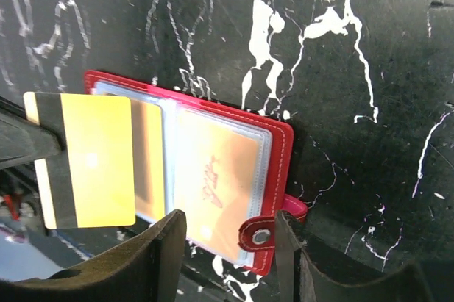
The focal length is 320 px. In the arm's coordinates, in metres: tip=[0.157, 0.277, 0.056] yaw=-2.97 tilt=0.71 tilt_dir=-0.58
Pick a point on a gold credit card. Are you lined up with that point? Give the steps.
Gold credit card: pixel (84, 176)
Spot straight below the gripper: (263, 189)
Gap right in the picture ≈ -0.097 m
Gap up in the picture ≈ 0.002 m
Picture right, in the arm's axes = (cos(yaw), sin(yaw)) = (cos(-2.97), sin(-2.97)) = (-0.985, -0.171)
Picture up, in the arm's axes = (-sin(yaw), cos(yaw)) = (0.171, -0.985)
Move = gap right · picture right + gap up · picture up = -0.097 · (-0.985, -0.171) + 0.002 · (0.171, -0.985) = (0.096, 0.015) m
Target = tip + move = (0.157, 0.277) + (0.096, 0.015) = (0.253, 0.292) m
Length of the move = √(0.096² + 0.015²) = 0.097 m
Lined up (within 0.02 m)? 0.097 ≥ 0.02, so no
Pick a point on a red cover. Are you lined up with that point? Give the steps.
Red cover: pixel (277, 201)
Spot straight below the gripper: (263, 189)
Gap right in the picture ≈ 0.008 m
Gap up in the picture ≈ -0.006 m
Picture right, in the arm's axes = (cos(yaw), sin(yaw)) = (cos(-2.97), sin(-2.97)) = (-0.985, -0.171)
Picture up, in the arm's axes = (-sin(yaw), cos(yaw)) = (0.171, -0.985)
Move = gap right · picture right + gap up · picture up = 0.008 · (-0.985, -0.171) + (-0.006) · (0.171, -0.985) = (-0.009, 0.005) m
Target = tip + move = (0.157, 0.277) + (-0.009, 0.005) = (0.148, 0.282) m
Length of the move = √((-0.009)² + 0.005²) = 0.010 m
Lined up (within 0.02 m)? 0.010 < 0.02, so yes
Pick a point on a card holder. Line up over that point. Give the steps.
Card holder: pixel (225, 145)
Spot straight below the gripper: (263, 189)
Gap right in the picture ≈ -0.024 m
Gap up in the picture ≈ 0.021 m
Picture right, in the arm's axes = (cos(yaw), sin(yaw)) = (cos(-2.97), sin(-2.97)) = (-0.985, -0.171)
Picture up, in the arm's axes = (-sin(yaw), cos(yaw)) = (0.171, -0.985)
Move = gap right · picture right + gap up · picture up = -0.024 · (-0.985, -0.171) + 0.021 · (0.171, -0.985) = (0.027, -0.017) m
Target = tip + move = (0.157, 0.277) + (0.027, -0.017) = (0.184, 0.260) m
Length of the move = √(0.027² + (-0.017)²) = 0.032 m
Lined up already (within 0.02 m)? 0.032 ≥ 0.02, so no
